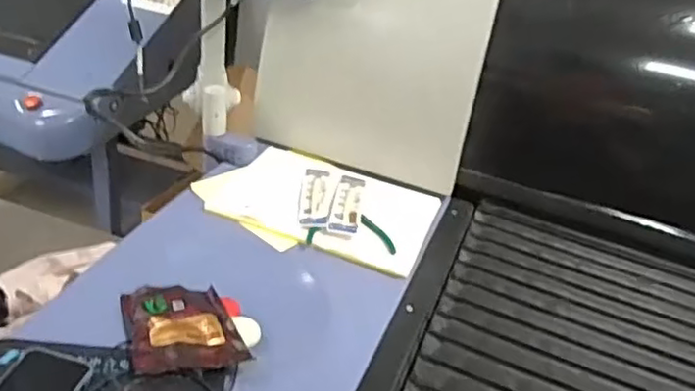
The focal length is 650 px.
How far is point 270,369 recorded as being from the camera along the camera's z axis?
70.7 cm

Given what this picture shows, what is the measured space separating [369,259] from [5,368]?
1.524ft

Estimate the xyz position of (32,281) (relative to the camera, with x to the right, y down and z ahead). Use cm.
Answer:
(-55.4, 15.2, 110.3)

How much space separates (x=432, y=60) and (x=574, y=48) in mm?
594

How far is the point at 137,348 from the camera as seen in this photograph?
67.4 centimetres

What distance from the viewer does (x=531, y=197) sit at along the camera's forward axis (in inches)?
41.99

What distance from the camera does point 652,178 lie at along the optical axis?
1.507 m

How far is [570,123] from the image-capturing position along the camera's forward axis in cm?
156.6

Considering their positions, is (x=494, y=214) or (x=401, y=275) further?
(x=494, y=214)

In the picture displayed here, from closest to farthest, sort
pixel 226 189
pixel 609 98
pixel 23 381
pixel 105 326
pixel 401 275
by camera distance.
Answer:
pixel 23 381, pixel 105 326, pixel 401 275, pixel 226 189, pixel 609 98

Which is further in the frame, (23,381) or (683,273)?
(683,273)

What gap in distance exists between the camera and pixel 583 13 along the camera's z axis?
4.613 ft

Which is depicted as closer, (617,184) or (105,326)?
(105,326)

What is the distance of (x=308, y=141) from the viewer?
1.086 meters

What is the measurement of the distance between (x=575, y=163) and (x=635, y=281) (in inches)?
26.24

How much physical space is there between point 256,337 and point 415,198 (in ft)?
1.317

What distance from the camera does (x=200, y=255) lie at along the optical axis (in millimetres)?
864

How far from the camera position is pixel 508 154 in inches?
65.64

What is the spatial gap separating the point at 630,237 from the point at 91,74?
1232mm

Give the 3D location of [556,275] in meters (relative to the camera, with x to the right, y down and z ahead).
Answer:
(0.302, 0.117, 0.968)

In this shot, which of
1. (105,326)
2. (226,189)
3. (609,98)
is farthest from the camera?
(609,98)

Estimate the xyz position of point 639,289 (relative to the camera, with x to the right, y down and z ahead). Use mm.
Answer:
(419, 136, 967)

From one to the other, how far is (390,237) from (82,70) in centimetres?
100.9
